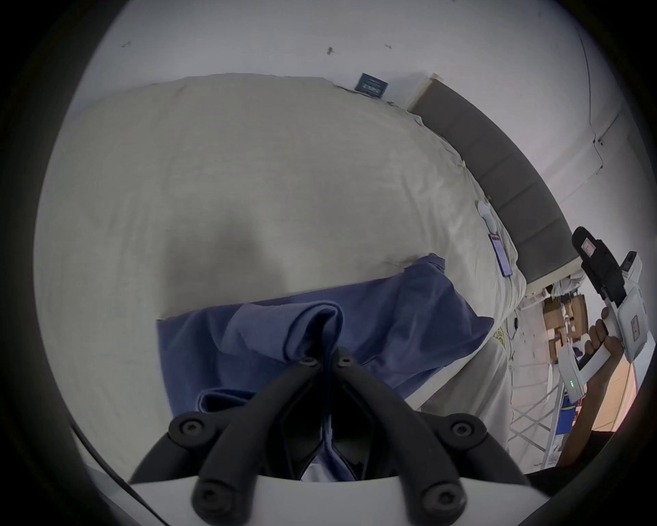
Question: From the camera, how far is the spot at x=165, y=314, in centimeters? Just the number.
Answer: 15.8

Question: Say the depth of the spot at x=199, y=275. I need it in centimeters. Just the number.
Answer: 19.0

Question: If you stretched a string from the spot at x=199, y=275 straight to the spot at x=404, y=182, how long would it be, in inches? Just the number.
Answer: 17.9

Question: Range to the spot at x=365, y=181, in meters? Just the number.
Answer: 0.365

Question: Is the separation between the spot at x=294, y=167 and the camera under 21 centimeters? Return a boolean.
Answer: False

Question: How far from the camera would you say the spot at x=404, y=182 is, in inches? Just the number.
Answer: 16.6

